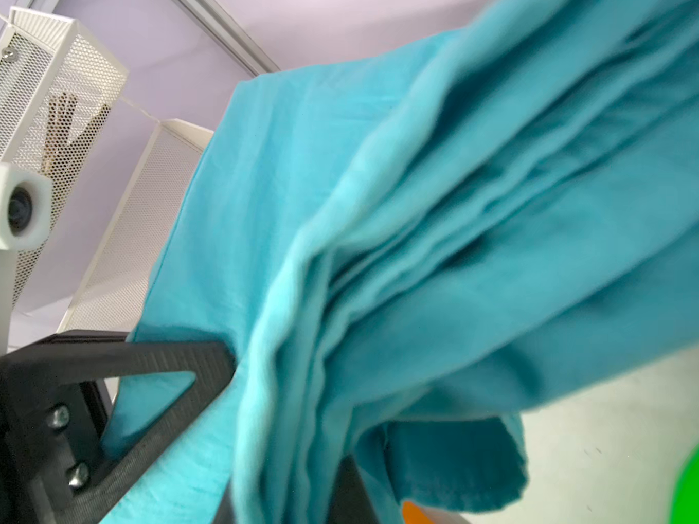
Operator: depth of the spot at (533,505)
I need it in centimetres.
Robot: approximately 29.3 cm
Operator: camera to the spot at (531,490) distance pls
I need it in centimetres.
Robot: approximately 29.7 cm
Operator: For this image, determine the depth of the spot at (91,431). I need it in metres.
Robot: approximately 0.127 m
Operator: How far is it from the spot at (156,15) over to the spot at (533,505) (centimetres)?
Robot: approximately 62.8 cm
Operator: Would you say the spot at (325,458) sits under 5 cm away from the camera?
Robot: nope
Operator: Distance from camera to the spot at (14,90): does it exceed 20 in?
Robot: nope
